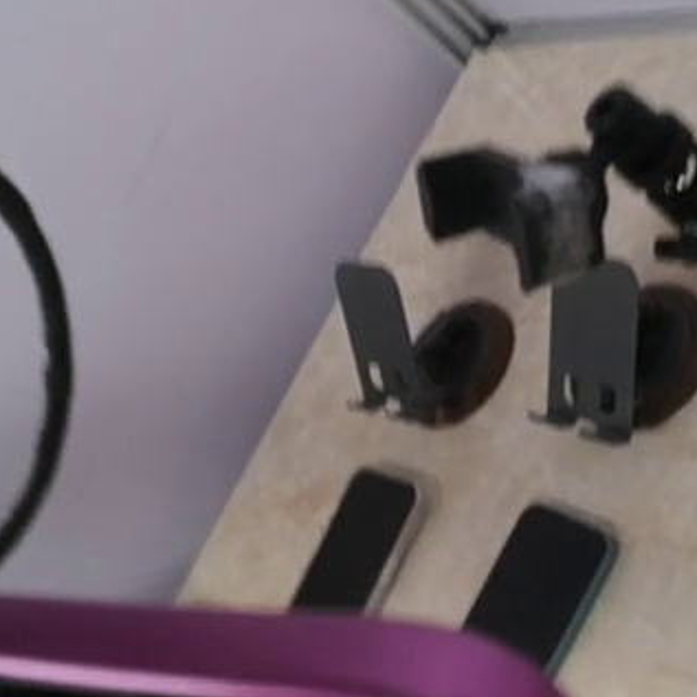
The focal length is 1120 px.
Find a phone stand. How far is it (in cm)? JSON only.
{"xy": [432, 379], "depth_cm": 72.8}
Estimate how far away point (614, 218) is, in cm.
70.8
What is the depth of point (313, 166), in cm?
91.2
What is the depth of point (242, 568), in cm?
78.2
